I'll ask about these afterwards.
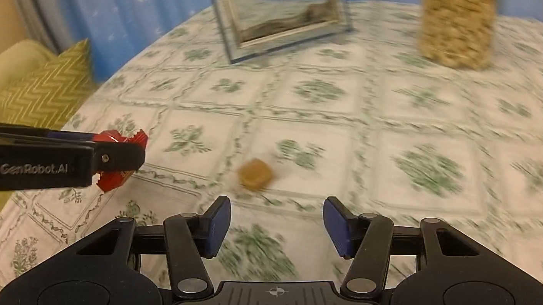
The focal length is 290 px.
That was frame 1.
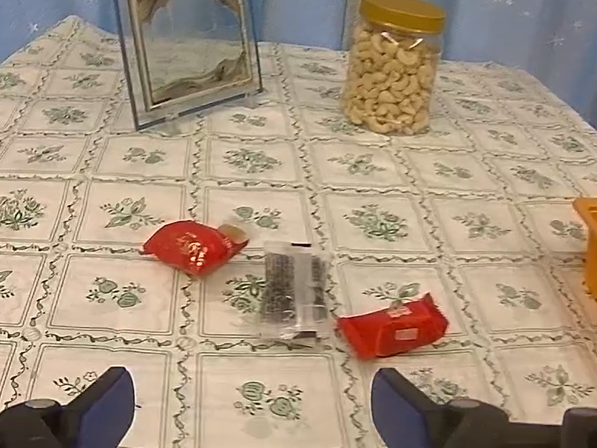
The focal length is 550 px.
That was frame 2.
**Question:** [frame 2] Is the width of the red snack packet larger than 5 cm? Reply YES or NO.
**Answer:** NO

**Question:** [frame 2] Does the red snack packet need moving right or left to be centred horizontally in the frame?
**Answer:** left

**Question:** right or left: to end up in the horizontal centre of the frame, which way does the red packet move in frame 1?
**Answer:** right

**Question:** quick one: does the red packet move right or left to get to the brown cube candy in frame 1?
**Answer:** right

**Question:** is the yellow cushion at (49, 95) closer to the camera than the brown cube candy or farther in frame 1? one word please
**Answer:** farther

